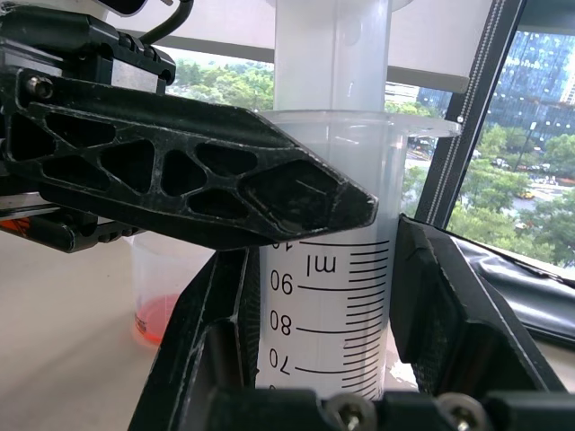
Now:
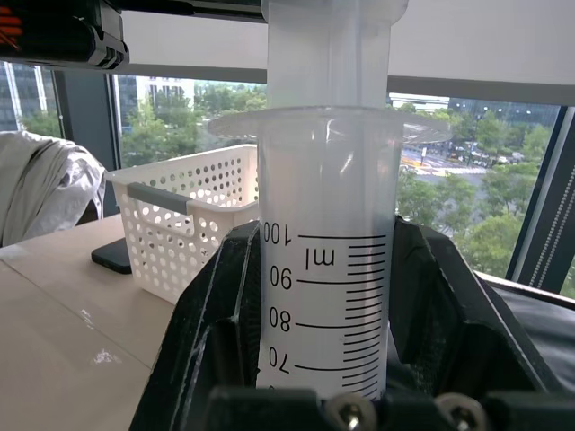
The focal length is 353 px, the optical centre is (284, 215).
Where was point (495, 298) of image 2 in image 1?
on the gripper
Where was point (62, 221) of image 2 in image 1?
hidden
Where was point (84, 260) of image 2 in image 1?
hidden
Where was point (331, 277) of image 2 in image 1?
moved
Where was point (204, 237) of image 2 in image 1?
hidden
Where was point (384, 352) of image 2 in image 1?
on the gripper
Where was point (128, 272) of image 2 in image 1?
hidden
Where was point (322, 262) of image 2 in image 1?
moved
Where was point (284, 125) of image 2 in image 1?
moved
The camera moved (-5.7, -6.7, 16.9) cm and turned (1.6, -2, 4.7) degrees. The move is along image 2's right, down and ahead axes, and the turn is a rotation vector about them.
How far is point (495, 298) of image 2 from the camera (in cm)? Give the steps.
In image 1: it moves with the camera, so can't triangulate
Depth: about 6.3 cm
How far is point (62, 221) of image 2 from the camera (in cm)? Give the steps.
In image 1: hidden, so can't triangulate
Depth: about 70.3 cm
